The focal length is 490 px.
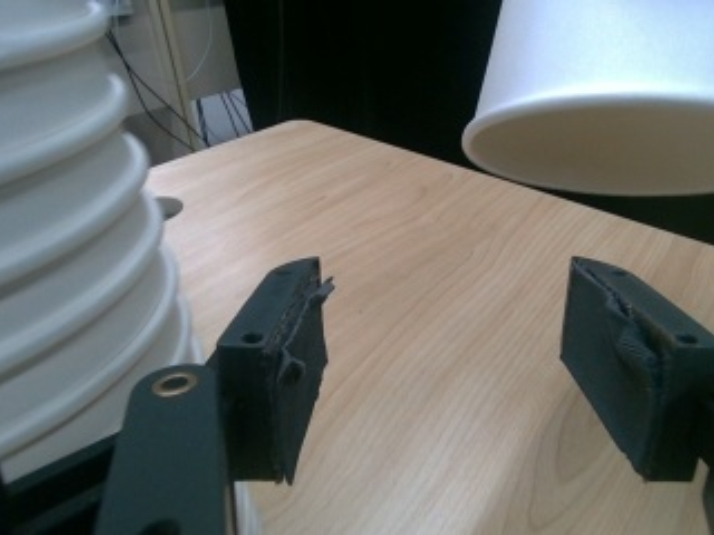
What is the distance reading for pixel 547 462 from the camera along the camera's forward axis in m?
0.22

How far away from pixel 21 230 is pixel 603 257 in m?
0.37

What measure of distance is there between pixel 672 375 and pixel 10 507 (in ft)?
0.29

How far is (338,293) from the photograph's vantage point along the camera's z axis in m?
0.33

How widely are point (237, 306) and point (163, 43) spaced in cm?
139.9

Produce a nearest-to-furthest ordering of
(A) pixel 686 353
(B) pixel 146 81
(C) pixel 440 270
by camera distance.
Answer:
(A) pixel 686 353
(C) pixel 440 270
(B) pixel 146 81

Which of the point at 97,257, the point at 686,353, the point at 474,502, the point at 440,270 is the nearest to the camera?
the point at 686,353

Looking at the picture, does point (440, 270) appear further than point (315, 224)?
No

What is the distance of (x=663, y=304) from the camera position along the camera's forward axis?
7.7 cm

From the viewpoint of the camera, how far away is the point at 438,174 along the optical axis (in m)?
0.48

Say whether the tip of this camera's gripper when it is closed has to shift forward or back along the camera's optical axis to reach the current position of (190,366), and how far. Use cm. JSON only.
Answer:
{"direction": "back", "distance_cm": 3.8}

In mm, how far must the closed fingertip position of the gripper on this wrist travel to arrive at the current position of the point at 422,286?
226

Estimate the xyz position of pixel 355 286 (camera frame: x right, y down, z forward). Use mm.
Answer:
(0, 13, 338)

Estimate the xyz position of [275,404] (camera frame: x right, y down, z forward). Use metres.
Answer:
(-0.012, 0.021, 0.074)

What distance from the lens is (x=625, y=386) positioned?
0.253ft

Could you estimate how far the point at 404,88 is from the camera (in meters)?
1.20

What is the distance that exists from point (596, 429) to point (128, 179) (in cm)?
23.7

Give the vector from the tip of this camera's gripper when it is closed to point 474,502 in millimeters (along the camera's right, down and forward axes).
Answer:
(33, 101, 98)

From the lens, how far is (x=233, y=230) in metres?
0.40

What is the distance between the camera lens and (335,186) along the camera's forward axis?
465 mm

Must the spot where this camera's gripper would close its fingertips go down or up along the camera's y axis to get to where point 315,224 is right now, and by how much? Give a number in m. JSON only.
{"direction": "up", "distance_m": 0.038}

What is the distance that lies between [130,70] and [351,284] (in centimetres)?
138.9

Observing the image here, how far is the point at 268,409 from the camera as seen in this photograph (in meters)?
0.07

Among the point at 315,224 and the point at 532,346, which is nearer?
the point at 532,346

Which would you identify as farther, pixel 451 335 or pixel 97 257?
pixel 451 335

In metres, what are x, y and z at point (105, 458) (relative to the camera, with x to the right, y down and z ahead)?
(-0.033, 0.025, 0.066)

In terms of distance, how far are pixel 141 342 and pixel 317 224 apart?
0.31 m
